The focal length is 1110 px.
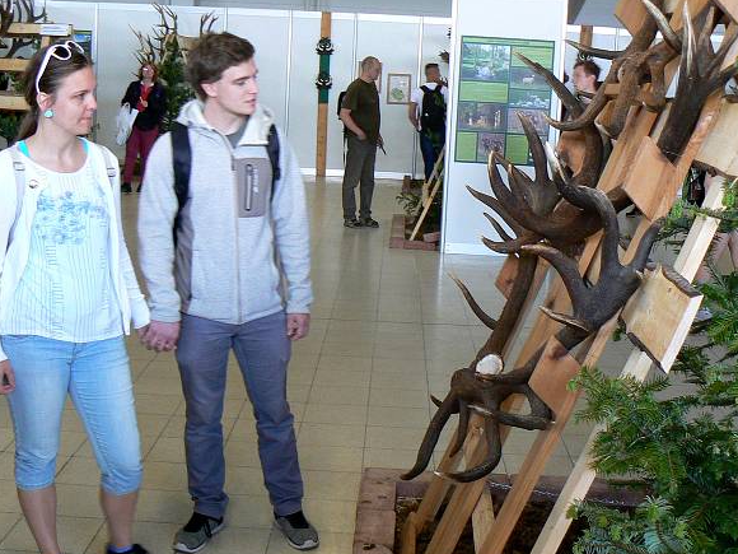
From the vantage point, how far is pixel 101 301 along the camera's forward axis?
315cm

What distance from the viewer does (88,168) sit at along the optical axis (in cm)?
318

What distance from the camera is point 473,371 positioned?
2.99 m

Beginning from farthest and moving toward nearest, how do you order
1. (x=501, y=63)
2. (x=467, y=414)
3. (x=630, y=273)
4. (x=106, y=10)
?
(x=106, y=10), (x=501, y=63), (x=467, y=414), (x=630, y=273)

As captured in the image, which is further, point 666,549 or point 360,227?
point 360,227

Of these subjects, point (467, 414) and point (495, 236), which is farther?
point (495, 236)

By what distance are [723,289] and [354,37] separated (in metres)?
16.3

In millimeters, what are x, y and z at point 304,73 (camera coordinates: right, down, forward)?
(-1060, -3361, 18269)

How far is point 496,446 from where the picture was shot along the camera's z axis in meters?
2.79

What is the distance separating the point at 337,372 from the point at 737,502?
13.3 feet

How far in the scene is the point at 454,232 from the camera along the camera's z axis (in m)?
10.7

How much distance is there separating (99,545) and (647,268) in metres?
2.23

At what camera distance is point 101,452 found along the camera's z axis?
327 cm

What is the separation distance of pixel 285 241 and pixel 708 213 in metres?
1.69

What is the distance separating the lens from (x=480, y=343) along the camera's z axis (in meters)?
6.96

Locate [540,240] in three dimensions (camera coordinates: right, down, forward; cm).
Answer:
(43, -9, 278)

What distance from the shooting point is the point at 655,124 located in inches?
99.2

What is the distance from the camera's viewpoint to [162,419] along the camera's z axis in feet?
16.9

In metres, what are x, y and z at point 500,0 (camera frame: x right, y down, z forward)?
(1.24, -2.60, 10.37)

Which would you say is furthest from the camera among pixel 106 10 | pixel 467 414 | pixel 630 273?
pixel 106 10

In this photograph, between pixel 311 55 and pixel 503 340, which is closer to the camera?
pixel 503 340

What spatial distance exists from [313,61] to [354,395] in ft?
43.4

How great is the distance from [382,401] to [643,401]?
342 centimetres
